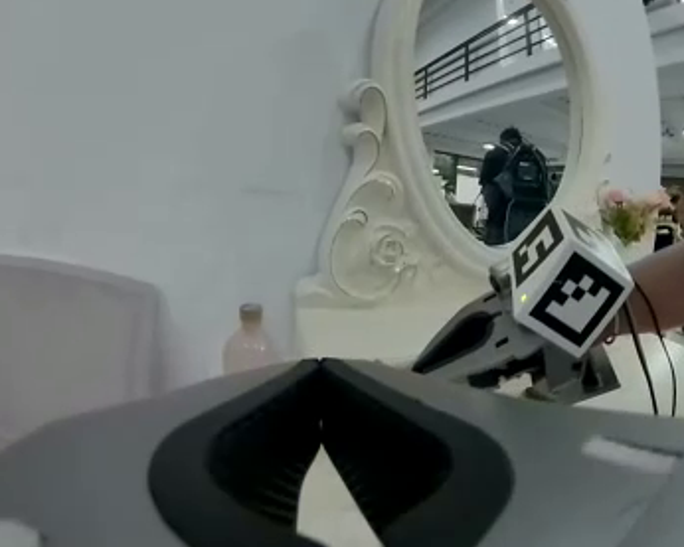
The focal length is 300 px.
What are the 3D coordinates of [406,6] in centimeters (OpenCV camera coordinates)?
(10.4, -38.9, 33.0)

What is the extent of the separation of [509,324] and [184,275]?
0.403 meters

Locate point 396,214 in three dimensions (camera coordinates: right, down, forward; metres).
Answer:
(0.080, -0.085, 0.425)

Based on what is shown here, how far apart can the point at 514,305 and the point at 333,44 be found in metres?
0.424

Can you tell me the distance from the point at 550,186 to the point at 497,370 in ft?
1.744

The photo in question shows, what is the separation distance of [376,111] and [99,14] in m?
0.452

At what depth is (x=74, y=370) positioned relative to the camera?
0.335 metres

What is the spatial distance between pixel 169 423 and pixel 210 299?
1.268 ft

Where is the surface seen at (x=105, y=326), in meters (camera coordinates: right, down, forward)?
(-0.326, 0.088, 0.353)

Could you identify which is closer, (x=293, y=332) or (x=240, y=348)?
(x=240, y=348)

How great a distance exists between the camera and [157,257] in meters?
0.386

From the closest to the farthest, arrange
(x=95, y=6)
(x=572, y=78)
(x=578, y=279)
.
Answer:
(x=578, y=279), (x=95, y=6), (x=572, y=78)

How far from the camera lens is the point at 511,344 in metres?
0.221

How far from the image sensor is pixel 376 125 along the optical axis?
1.233ft

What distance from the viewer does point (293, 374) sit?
10.1cm

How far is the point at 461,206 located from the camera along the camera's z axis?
489 mm

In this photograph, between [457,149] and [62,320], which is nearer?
[62,320]

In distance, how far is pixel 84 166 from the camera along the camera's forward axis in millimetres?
321

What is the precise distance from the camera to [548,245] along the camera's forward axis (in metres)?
0.188

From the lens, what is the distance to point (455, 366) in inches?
9.98

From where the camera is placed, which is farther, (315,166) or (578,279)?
(315,166)

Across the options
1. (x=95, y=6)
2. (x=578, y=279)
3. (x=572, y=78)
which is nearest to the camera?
(x=578, y=279)

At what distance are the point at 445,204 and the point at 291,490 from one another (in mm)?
418
